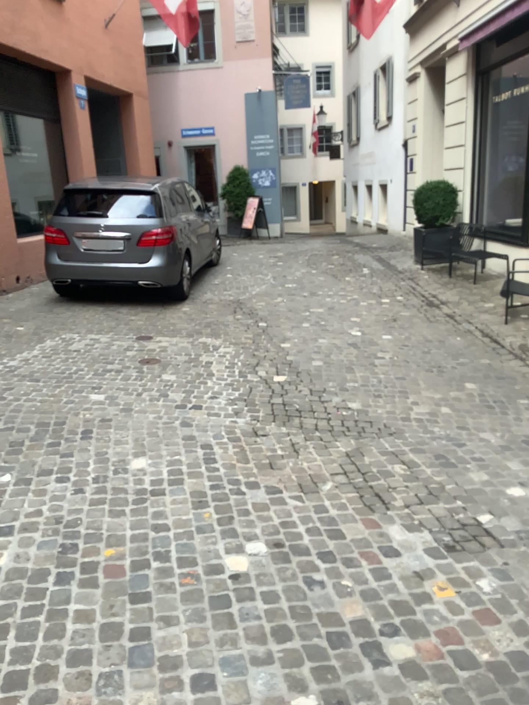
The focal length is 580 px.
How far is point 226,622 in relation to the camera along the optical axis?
2162 millimetres

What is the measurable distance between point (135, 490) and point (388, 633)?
1.48 metres

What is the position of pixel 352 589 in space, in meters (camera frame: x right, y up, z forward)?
(0.37, -1.01, 2.39)

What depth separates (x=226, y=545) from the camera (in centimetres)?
262

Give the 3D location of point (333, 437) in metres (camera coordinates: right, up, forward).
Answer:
(0.46, -0.62, 3.82)

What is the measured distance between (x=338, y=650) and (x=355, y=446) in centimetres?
173

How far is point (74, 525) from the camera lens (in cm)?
271

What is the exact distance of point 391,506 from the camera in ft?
9.91

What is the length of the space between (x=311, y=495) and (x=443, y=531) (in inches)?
27.2

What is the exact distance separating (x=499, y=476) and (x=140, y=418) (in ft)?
7.56

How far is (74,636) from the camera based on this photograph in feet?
6.72

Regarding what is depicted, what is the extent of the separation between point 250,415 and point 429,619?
207 cm

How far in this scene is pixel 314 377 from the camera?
16.0 ft

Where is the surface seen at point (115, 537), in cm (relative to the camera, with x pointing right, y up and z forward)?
(-67, -88, 264)

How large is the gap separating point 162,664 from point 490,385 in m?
3.74

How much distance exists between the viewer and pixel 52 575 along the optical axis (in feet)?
7.73

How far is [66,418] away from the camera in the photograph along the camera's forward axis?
12.8 feet

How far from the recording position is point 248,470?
334 centimetres
